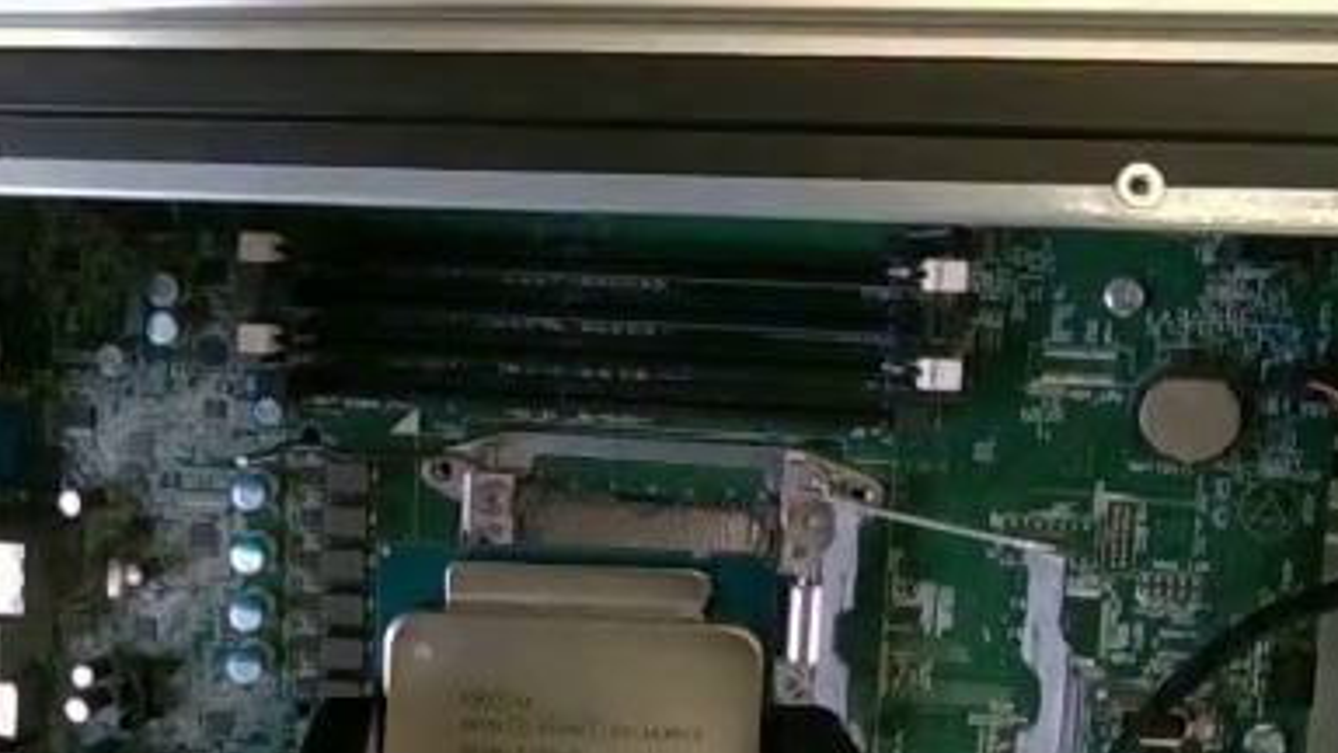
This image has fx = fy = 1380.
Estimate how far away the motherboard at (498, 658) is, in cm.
31.2
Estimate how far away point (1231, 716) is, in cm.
29.4
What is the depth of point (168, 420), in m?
0.332
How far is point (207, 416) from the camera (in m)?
0.330
